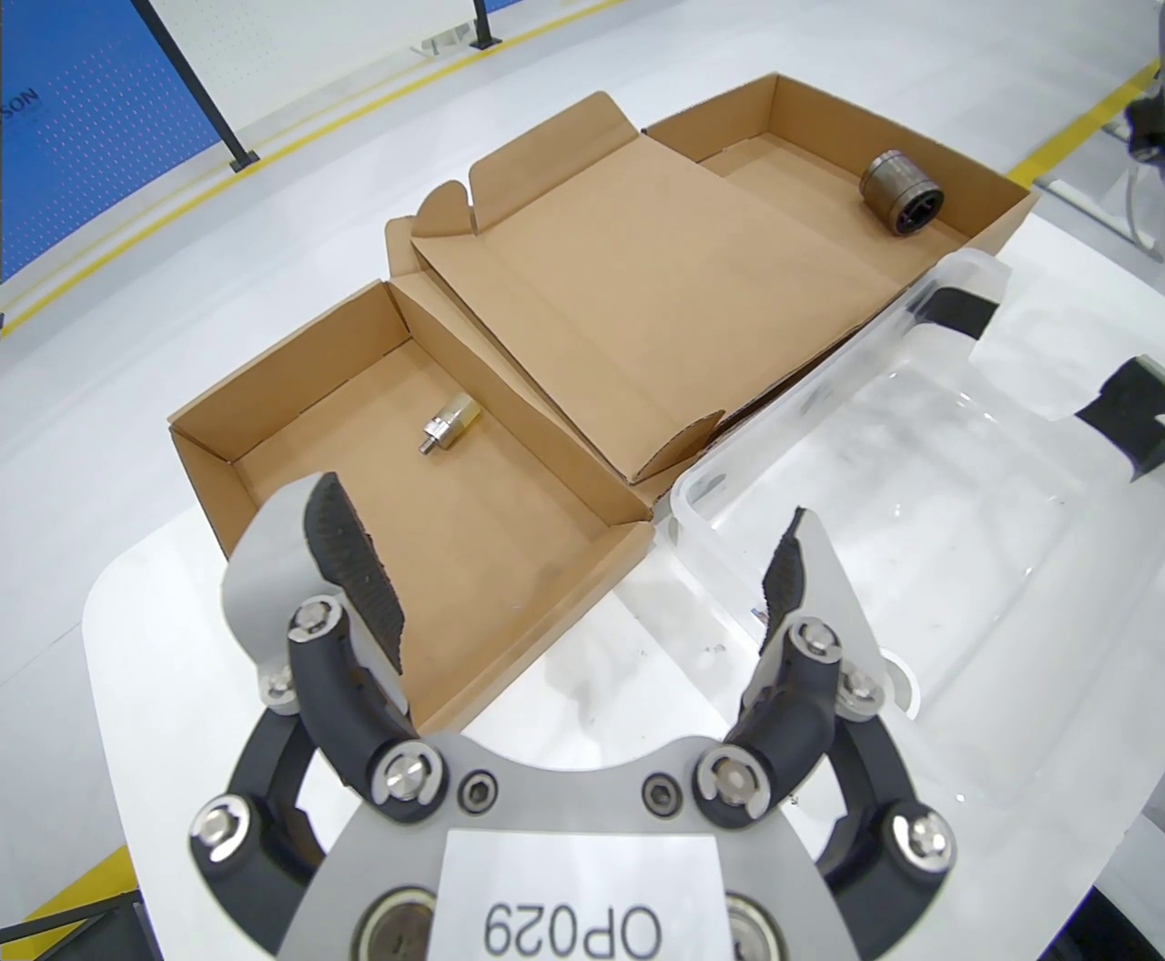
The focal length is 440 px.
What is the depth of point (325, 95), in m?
2.09
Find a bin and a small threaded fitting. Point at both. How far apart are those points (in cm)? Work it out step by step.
Bin: at (911, 471), depth ≈ 31.8 cm
Small threaded fitting: at (450, 421), depth ≈ 35.3 cm
Gap across the image ≈ 35.5 cm
Depth gap = 35.3 - 31.8 = 3.5 cm
Total distance = sqrt(gap across the image^2 + depth gap^2) = sqrt(35.5^2 + 3.5^2) = 35.7 cm
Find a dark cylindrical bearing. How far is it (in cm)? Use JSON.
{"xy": [899, 193], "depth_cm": 39.9}
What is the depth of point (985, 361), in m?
0.35
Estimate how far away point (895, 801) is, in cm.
6.4
